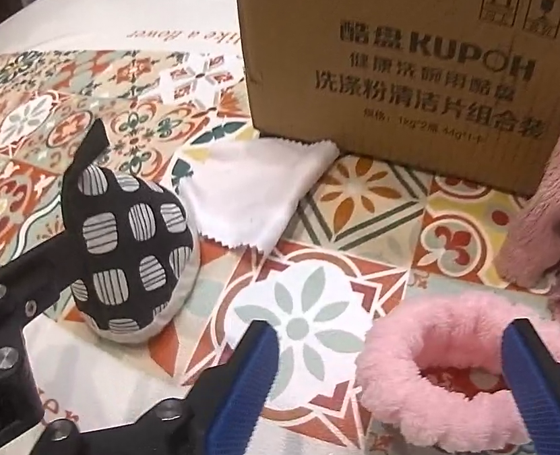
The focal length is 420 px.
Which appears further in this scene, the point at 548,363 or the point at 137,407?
the point at 137,407

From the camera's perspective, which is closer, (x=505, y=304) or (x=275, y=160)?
(x=505, y=304)

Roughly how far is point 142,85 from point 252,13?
20.0 centimetres

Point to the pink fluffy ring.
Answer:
(436, 378)

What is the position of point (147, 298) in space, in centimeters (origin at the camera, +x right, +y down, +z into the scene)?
(-6.5, 3.4, 19.3)

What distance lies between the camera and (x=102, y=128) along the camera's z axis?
150 mm

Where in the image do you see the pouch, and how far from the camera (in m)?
[133, 258], 0.188 m

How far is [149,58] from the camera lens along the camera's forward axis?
416mm

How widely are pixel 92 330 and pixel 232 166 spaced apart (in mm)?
137

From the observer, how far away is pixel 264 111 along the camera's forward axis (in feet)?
0.894

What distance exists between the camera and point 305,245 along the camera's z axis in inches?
9.04

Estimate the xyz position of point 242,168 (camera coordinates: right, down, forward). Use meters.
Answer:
(-0.026, -0.038, 0.272)

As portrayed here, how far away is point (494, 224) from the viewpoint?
21.9 cm

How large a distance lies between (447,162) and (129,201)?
0.182m

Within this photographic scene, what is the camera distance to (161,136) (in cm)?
31.7

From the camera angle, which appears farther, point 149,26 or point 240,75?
point 149,26

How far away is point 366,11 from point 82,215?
0.166 m

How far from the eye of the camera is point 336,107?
9.54 inches

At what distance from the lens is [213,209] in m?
0.251
